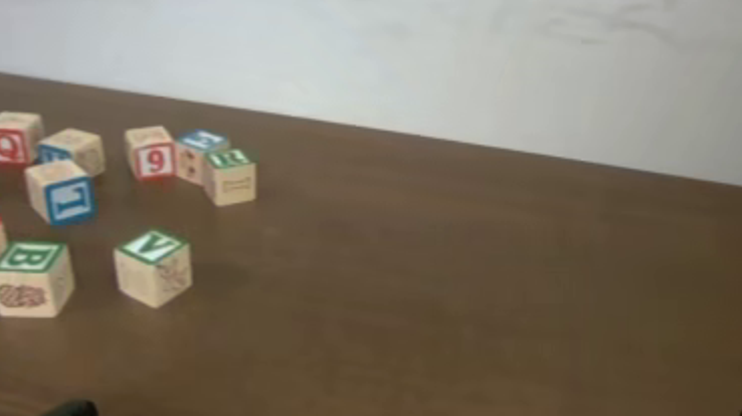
Estimate the width of the pale beige block near (153,258): is it above 80 mm? Write 1 for yes and 0 for no.
Answer: 0
Which way, right or left, should the pale beige block near (153,258) be shifted to be centred horizontally in the image?
Answer: Right
